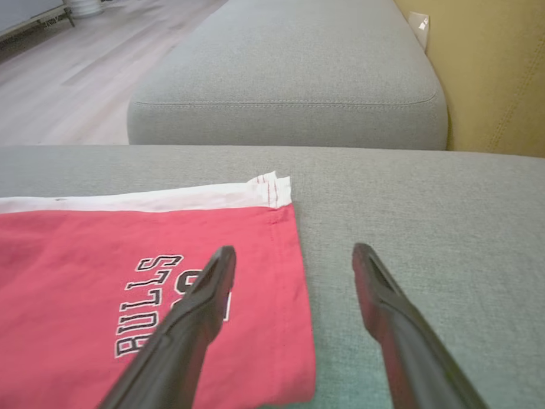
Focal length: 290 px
far object the bare grey seat cushion at (471, 242) vs the small white tag at (419, 24): small white tag
d(the bare grey seat cushion at (471, 242), the red shorts at (59, 289)) (inches): 10.0
farther from camera (the red shorts at (59, 289) vs the point at (19, 392)): red shorts at (59, 289)
the point at (461, 290) depth (from camera) (inches): 6.3
which farther the point at (451, 66) vs the point at (45, 211): point at (451, 66)
true distance the small white tag at (419, 24) to the point at (98, 138) (inches): 44.0
the point at (439, 271) z-depth (inches): 6.7
distance from the point at (461, 290) to the point at (19, 392) (inches): 8.9
